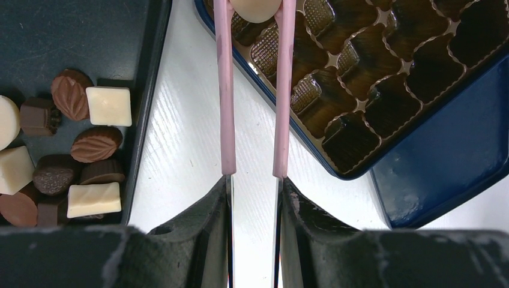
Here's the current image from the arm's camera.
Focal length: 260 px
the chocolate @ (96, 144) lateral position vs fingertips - 11.8 cm to the left
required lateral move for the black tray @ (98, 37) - Left
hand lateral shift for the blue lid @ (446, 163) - 23.0 cm to the right
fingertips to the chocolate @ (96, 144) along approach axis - 4.2 cm
